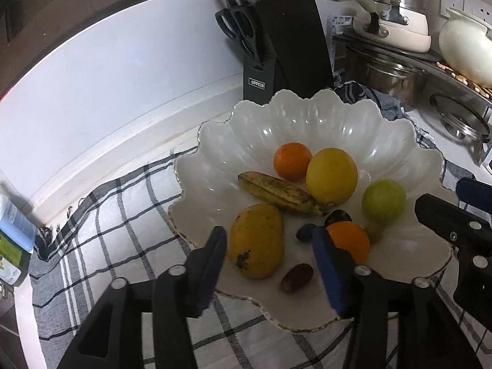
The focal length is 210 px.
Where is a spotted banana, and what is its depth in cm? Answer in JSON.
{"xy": [281, 193], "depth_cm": 20.8}
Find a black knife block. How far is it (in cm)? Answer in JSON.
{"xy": [289, 45], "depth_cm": 25.3}
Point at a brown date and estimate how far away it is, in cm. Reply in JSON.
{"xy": [297, 278], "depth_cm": 15.5}
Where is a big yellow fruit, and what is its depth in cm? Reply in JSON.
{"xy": [332, 175], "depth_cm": 19.4}
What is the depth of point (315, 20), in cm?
24.7
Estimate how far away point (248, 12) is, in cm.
19.5
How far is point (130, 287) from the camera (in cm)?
6.3
